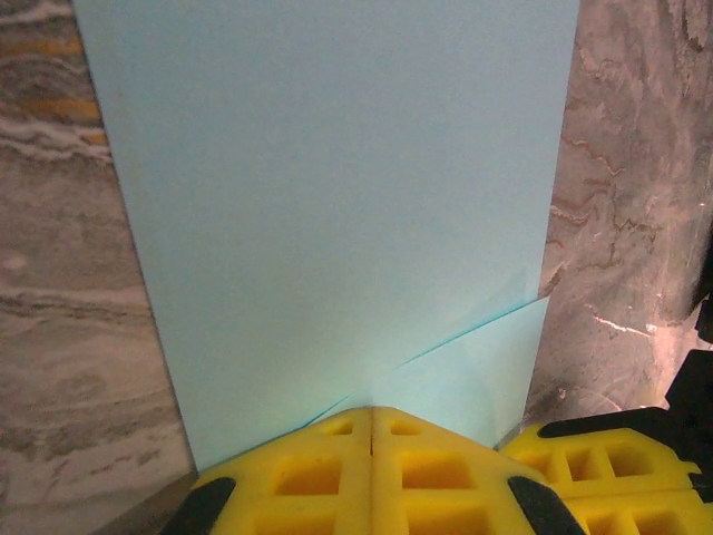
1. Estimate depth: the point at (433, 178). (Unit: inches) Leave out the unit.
3.4
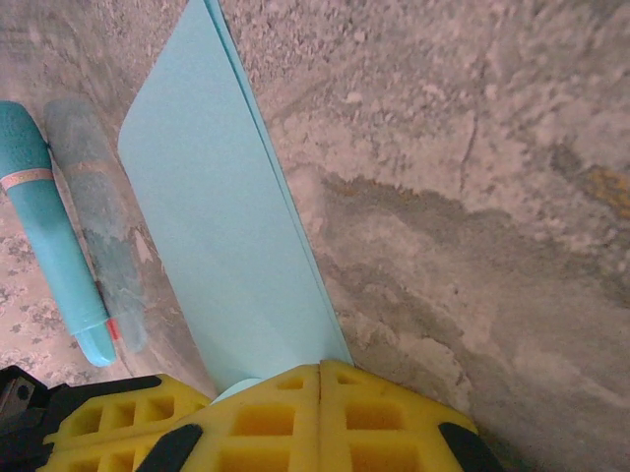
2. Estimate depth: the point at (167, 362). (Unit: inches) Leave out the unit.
8.6
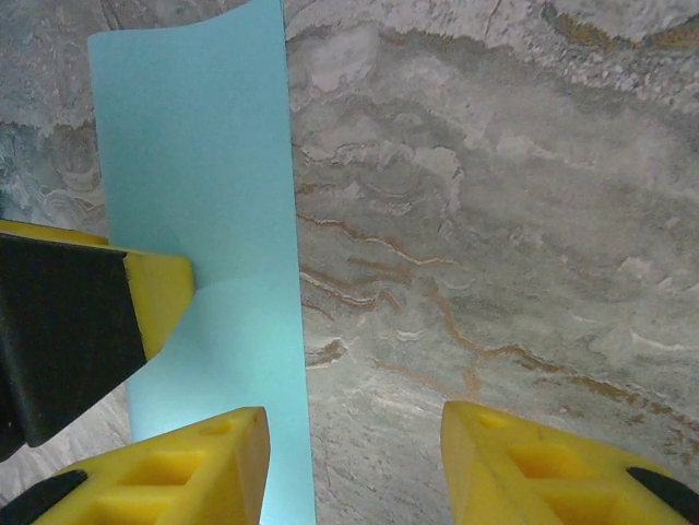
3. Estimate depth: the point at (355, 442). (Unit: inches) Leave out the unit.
5.5
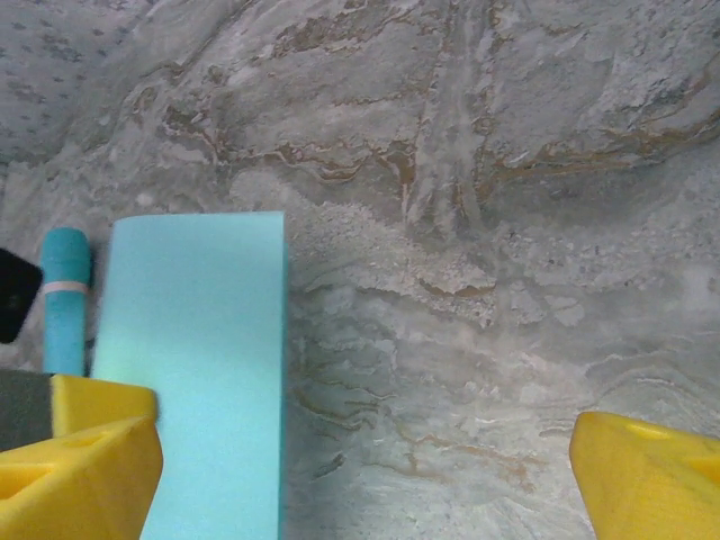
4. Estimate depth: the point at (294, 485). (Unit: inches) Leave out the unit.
9.9
